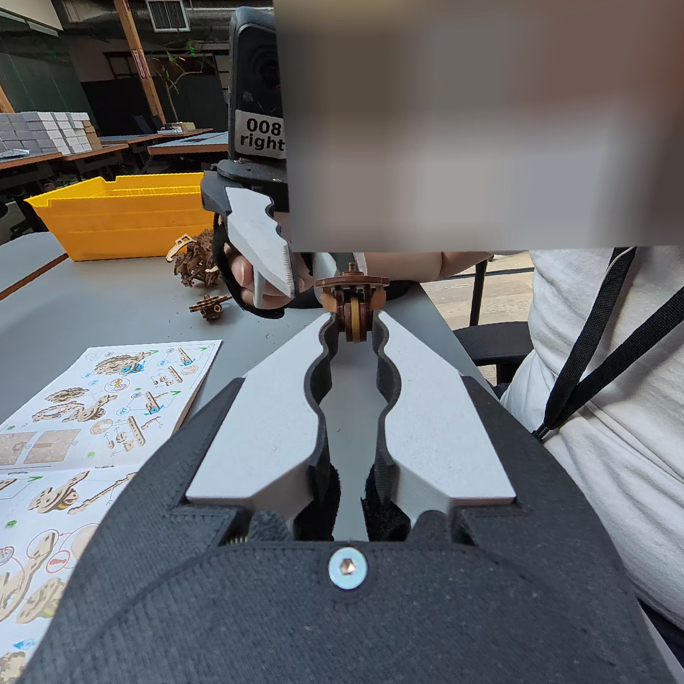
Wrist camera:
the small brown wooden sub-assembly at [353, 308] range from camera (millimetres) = 134
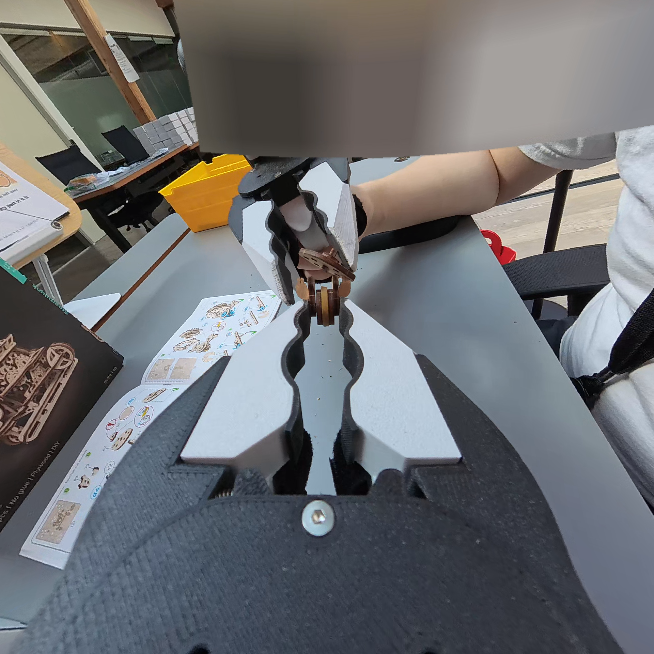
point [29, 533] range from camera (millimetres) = 224
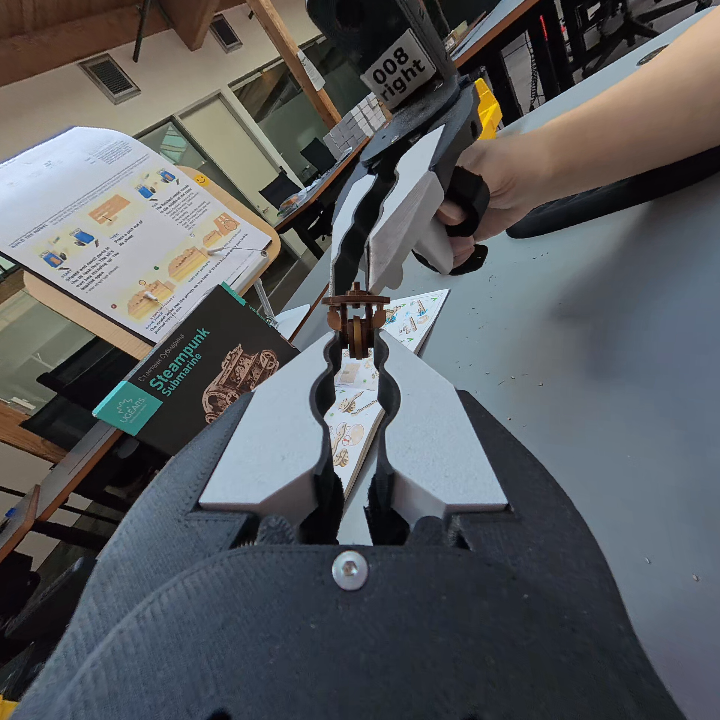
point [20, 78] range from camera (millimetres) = 2978
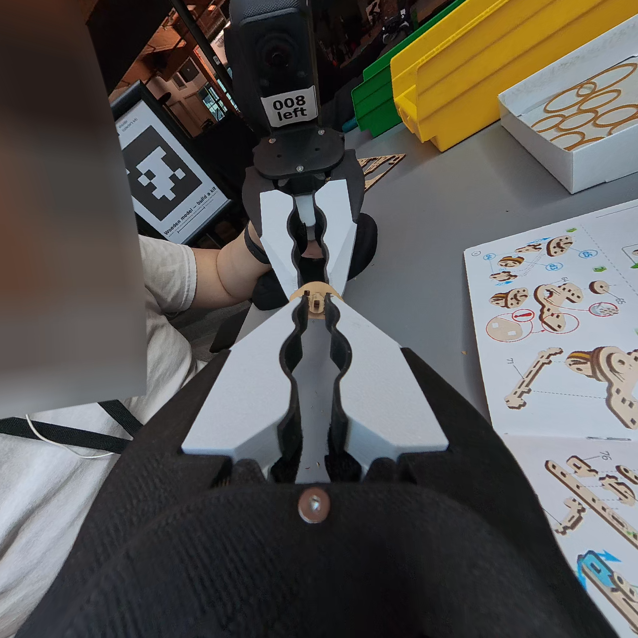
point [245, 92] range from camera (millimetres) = 908
